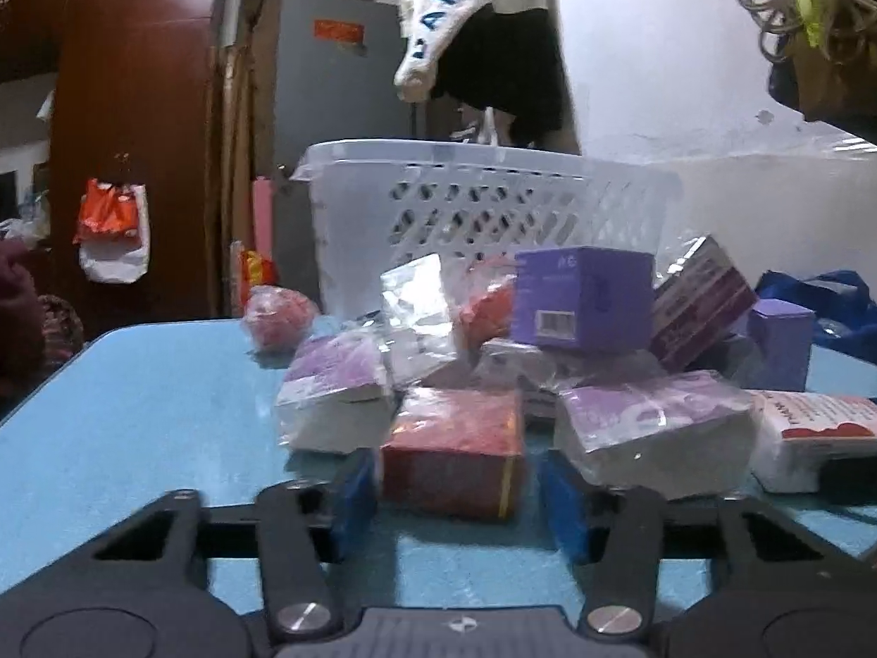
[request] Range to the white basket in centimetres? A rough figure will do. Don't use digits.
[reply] thirty centimetres
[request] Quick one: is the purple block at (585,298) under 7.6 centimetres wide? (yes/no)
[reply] yes
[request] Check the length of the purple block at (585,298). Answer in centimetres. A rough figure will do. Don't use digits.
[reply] six centimetres
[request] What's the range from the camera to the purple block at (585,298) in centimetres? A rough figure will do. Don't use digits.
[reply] eighteen centimetres
